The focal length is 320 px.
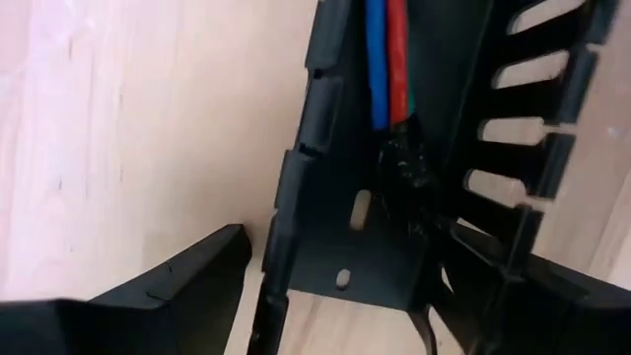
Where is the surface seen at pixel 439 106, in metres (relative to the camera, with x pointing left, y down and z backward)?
(-0.038, -0.023, -0.099)

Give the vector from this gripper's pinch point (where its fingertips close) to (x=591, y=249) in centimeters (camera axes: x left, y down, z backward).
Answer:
(-8.5, 0.5, 0.0)

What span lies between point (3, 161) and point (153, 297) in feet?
0.289

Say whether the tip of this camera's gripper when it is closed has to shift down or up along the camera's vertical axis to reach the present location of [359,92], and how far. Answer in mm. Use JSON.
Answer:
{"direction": "up", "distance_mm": 46}

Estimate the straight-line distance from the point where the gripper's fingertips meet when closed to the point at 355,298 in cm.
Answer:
2.2

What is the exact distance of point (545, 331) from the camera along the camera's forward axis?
2.45 inches

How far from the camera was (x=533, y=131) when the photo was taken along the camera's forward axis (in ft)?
0.335

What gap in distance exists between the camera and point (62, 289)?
0.110 m

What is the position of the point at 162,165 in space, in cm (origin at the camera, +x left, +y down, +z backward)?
(5.0, -0.5, -10.3)

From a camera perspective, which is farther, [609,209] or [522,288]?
[609,209]

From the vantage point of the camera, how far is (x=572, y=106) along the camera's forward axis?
64mm

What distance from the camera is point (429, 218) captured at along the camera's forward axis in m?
0.102

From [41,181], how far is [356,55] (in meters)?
0.108

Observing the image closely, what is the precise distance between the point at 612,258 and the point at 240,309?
0.433 ft

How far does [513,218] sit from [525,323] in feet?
0.074

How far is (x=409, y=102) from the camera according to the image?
0.094 metres

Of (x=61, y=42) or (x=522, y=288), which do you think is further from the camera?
(x=61, y=42)

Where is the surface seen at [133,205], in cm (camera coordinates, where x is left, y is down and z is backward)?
(6.1, 0.8, -10.5)

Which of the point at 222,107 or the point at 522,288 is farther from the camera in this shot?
the point at 222,107

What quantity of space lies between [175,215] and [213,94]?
4.2 centimetres

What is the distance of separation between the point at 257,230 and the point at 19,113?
83 millimetres

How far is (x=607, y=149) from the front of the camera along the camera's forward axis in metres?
0.103

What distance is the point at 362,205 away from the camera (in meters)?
0.104

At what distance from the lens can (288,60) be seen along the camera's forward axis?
9.7 centimetres

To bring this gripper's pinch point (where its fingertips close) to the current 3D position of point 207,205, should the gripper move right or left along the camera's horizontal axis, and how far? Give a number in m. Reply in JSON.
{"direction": "left", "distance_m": 0.047}
